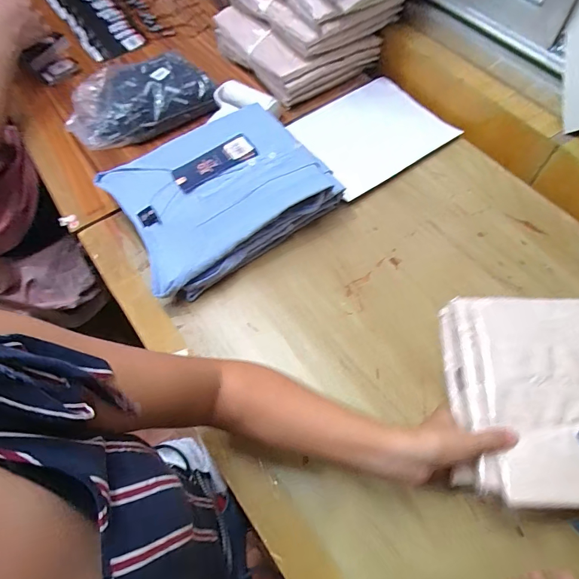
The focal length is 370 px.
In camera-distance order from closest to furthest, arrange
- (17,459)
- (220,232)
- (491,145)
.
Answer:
1. (17,459)
2. (220,232)
3. (491,145)

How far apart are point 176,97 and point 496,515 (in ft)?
2.558

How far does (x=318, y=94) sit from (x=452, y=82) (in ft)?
0.774

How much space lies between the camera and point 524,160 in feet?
1.965

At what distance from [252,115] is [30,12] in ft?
1.538

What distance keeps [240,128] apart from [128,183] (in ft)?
0.589

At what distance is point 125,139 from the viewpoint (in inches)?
26.75

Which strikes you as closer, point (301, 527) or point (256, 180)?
point (301, 527)

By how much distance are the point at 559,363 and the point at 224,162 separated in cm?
47.7

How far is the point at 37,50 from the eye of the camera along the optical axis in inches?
35.05

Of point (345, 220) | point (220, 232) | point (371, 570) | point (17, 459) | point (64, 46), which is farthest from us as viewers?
point (64, 46)

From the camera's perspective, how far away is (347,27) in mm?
654

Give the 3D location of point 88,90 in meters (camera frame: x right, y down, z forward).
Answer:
(-0.350, -0.344, 0.701)

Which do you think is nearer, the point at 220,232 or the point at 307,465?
the point at 307,465

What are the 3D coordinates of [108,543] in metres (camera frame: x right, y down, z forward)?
(-0.098, 0.139, 0.193)

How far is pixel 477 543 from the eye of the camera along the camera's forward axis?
1.157 ft

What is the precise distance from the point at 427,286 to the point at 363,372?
0.157m

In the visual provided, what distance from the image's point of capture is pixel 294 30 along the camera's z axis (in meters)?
0.681

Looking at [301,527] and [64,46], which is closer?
[301,527]

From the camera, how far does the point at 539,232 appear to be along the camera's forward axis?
0.542 metres

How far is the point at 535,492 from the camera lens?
30.5 cm

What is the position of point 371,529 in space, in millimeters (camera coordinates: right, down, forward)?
(87, 253, 362)

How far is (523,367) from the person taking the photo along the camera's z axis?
359mm
